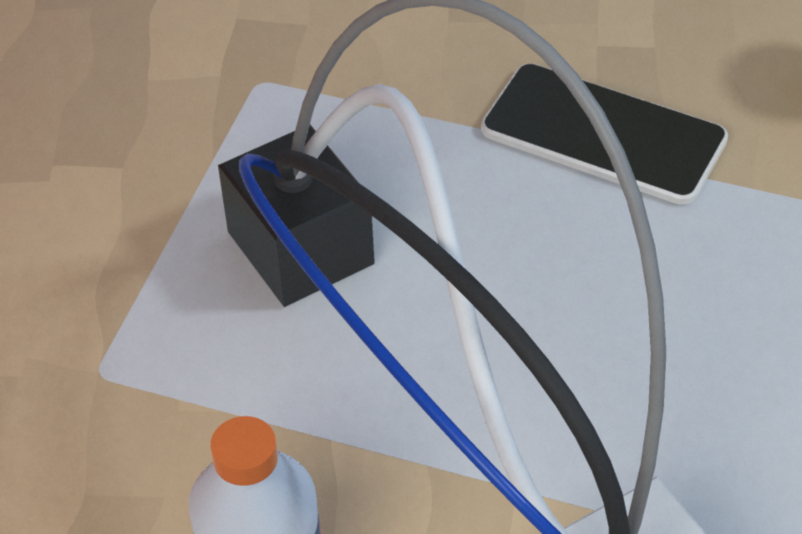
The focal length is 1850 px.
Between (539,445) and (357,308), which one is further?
(357,308)

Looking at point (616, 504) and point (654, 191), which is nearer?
point (616, 504)

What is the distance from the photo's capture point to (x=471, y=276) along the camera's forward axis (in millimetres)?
856

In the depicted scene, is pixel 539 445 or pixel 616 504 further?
pixel 539 445

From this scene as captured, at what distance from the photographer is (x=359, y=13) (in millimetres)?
1269

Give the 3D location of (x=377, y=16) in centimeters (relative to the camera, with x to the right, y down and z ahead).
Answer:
(-1.2, -12.3, 90.3)

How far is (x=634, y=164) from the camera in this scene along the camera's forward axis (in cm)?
115.8

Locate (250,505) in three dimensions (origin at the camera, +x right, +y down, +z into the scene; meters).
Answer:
(-0.070, 0.110, 0.854)

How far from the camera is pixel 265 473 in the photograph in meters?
0.846

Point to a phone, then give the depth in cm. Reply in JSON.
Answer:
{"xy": [642, 127], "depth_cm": 117.9}

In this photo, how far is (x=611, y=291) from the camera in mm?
1103

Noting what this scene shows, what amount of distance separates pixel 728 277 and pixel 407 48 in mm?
282

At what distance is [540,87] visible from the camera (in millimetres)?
1205

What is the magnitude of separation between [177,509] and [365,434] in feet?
0.371

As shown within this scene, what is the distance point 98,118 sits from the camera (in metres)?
1.210

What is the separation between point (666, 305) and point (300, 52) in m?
0.319

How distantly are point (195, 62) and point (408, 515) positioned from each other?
0.388m

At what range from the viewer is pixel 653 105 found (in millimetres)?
1192
